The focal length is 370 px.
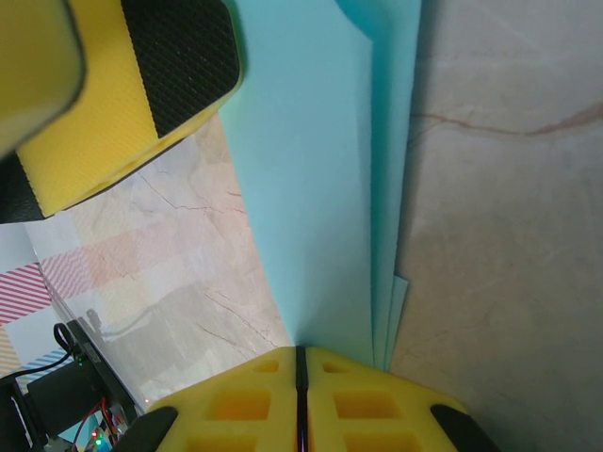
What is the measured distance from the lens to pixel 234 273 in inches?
4.33

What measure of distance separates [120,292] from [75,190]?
0.537ft

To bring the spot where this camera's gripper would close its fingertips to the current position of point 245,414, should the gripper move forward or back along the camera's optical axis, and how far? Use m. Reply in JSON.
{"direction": "back", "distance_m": 0.023}

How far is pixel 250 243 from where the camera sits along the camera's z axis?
0.098 m

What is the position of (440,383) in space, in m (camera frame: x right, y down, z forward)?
(0.026, 0.028, 0.066)

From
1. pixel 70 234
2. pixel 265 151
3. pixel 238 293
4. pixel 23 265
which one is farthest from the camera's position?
pixel 23 265

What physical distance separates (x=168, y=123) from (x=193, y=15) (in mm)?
20

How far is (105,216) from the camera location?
0.640 feet

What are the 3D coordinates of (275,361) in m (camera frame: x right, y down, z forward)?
(-0.005, 0.029, 0.081)

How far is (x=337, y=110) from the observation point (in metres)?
0.062

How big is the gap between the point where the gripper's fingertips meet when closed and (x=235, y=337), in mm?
39

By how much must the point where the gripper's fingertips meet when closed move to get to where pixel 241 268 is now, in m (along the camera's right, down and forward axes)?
(-0.017, -0.023, 0.013)

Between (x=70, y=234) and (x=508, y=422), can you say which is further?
(x=70, y=234)

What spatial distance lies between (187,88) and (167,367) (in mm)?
179

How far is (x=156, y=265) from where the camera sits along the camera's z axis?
159 mm

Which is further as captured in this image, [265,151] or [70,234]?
[70,234]

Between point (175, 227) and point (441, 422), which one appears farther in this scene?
point (175, 227)

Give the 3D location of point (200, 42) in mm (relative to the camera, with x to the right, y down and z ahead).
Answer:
(-18, -33, 66)

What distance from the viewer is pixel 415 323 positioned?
0.216 ft

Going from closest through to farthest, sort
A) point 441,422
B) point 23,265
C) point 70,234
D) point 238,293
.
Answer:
point 441,422
point 238,293
point 70,234
point 23,265

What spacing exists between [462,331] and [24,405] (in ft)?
1.480

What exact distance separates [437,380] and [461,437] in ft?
0.045

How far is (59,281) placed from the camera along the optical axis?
452 millimetres

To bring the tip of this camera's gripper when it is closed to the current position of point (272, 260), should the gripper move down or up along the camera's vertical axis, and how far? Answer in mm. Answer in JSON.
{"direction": "up", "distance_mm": 27}

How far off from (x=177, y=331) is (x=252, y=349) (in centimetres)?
6.6

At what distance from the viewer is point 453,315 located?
6.0 centimetres

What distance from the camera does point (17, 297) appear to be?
24.04 inches
